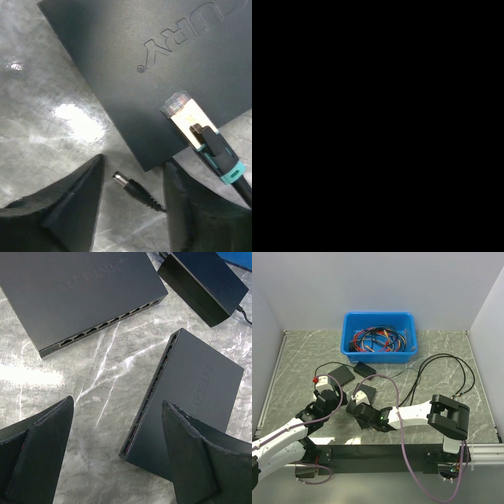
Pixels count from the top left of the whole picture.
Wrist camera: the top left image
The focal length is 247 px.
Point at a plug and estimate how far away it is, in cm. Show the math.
Position in the image: (126, 184)
Edge pixels: (114, 172), (161, 211)
Size in pixels = √((161 − 114)² + (211 − 172)²) = 61 px
Real size ≈ 3.8 cm
Distance = focal length × real size / size in pixels = 247 × 3.8 / 61 = 15.4 cm
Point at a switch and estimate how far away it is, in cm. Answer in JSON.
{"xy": [216, 146], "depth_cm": 9.2}
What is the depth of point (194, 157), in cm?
15.0
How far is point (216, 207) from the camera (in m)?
0.072
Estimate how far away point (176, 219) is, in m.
0.096
